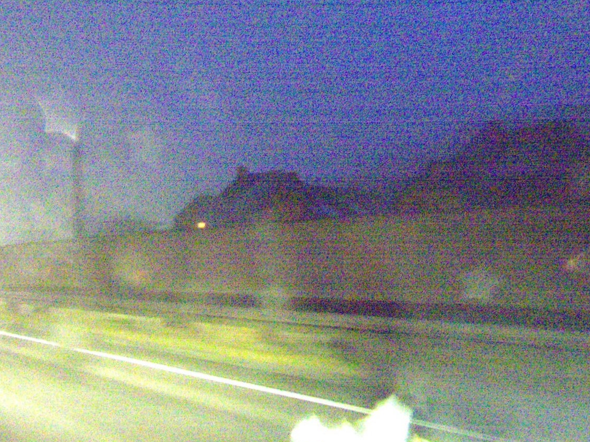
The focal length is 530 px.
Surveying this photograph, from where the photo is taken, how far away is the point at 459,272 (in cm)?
689

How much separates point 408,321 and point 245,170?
5520 centimetres

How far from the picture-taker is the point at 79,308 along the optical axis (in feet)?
38.2

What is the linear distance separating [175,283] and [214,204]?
50107mm

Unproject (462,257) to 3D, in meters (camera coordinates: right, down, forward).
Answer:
(2.20, 0.47, 6.87)

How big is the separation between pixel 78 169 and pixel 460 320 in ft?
75.7

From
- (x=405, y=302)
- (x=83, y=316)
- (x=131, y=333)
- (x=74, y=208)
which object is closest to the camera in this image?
(x=405, y=302)

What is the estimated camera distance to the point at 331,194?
7515 cm

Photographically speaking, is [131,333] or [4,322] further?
[4,322]

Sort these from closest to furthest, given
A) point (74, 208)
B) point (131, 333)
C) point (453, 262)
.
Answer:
point (453, 262)
point (131, 333)
point (74, 208)

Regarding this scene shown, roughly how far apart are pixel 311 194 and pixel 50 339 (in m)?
61.2

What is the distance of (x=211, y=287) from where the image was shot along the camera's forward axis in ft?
33.8

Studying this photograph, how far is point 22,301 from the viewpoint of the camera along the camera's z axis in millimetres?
13971

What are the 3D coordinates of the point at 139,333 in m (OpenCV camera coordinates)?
(-3.02, 2.13, 10.17)

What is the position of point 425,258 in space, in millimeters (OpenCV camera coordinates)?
(1811, 515, 7230)

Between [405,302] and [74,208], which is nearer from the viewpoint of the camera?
[405,302]

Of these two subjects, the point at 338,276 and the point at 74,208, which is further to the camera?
the point at 74,208

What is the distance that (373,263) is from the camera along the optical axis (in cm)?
781

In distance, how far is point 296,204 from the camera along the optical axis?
58468 mm

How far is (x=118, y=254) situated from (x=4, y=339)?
305 cm

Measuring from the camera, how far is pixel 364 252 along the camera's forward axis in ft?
25.9

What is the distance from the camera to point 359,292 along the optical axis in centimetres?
793

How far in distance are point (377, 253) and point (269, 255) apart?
88.5 inches
